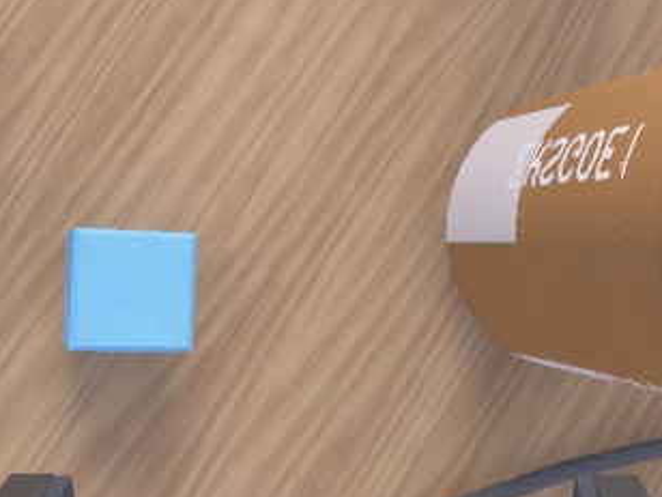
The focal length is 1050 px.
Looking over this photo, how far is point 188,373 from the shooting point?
9.16 inches

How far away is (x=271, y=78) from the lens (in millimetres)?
238

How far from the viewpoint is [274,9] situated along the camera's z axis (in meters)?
0.238

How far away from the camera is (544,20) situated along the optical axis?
0.844 ft

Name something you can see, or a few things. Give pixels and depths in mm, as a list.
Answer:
- cube (130, 291): 206 mm

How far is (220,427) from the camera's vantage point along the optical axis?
23.5cm

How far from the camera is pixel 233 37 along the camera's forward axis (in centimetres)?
23.5
